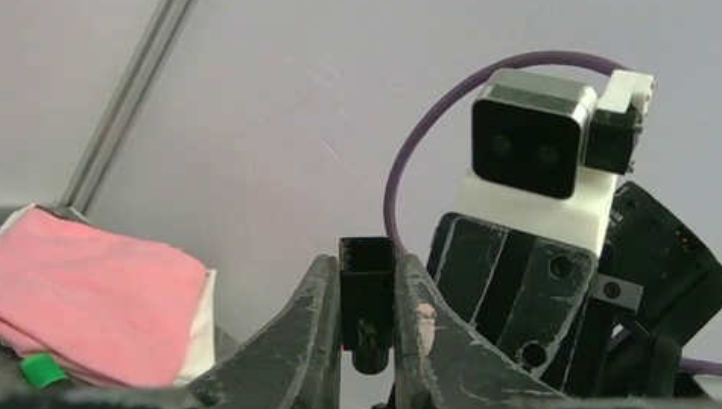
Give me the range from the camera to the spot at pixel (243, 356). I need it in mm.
90

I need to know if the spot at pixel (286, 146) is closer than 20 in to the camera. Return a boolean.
false

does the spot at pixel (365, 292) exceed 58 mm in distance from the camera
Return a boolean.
true

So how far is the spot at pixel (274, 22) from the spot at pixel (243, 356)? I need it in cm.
74.7

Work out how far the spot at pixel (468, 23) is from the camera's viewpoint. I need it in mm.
706

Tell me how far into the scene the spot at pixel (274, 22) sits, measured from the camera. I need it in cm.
79.1

